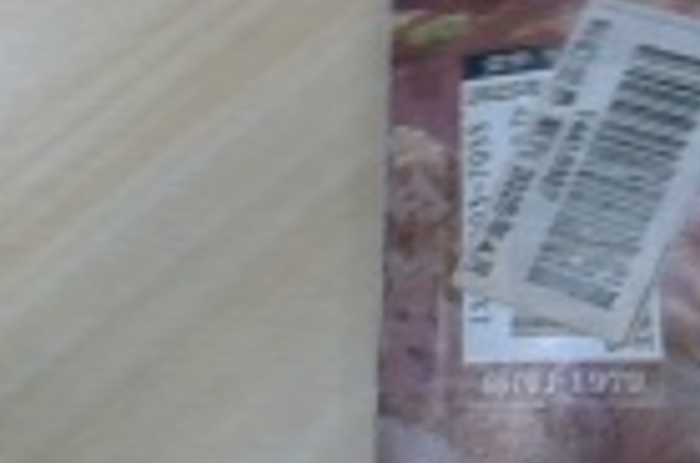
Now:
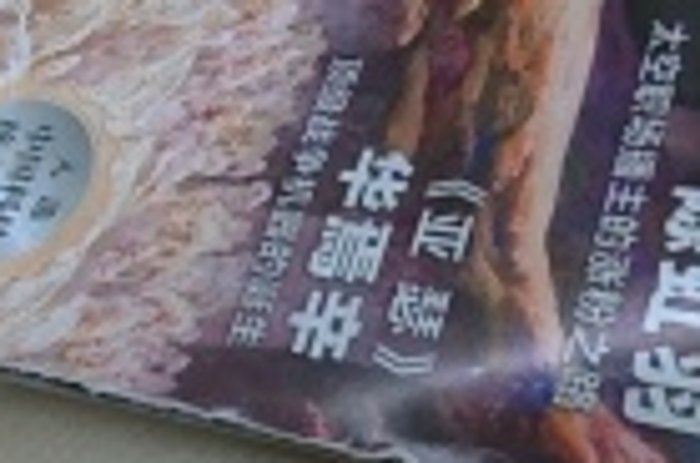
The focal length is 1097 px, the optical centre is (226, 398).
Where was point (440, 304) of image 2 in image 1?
moved
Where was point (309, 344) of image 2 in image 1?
moved
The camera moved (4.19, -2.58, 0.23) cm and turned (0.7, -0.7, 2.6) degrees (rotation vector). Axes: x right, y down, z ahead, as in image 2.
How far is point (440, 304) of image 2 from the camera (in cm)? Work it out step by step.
In image 1: it moved, so can't triangulate
Depth by eye ~ 11.3 cm
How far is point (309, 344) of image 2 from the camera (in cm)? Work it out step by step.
In image 1: it moved, so can't triangulate
Depth by eye ~ 11.6 cm
